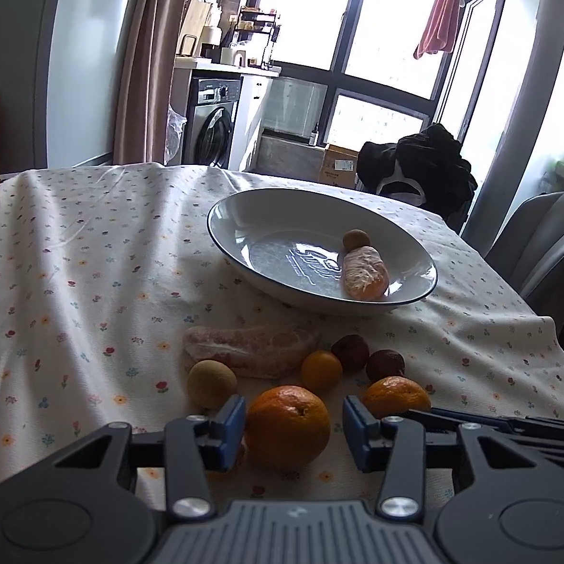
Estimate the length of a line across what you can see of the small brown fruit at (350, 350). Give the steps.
True span ≈ 2.4 cm
Opposite edges: (342, 337), (362, 368)
Span in pixels = √((362 - 342)² + (368 - 337)²) = 37 px
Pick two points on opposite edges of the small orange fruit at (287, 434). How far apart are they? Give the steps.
True span ≈ 4.1 cm
Opposite edges: (287, 385), (287, 470)
Span in pixels = 470 - 385 = 85 px
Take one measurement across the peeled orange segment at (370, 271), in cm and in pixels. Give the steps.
True span ≈ 3.9 cm
Opposite edges: (343, 281), (385, 267)
Span in pixels = √((385 - 343)² + (281 - 267)²) = 44 px
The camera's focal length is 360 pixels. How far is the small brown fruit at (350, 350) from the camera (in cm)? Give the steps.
Depth = focal length · true span / span in pixels = 360 · 2.4 / 37 = 23.4 cm
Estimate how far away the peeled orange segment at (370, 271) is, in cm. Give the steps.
Depth = focal length · true span / span in pixels = 360 · 3.9 / 44 = 31.9 cm
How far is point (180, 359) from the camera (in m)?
0.208
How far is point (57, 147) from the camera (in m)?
0.732
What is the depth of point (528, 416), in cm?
23.4
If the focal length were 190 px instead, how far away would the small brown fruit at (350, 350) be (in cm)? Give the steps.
Depth = focal length · true span / span in pixels = 190 · 2.4 / 37 = 12.3 cm
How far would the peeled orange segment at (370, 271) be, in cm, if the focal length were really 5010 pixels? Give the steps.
Depth = focal length · true span / span in pixels = 5010 · 3.9 / 44 = 444.1 cm
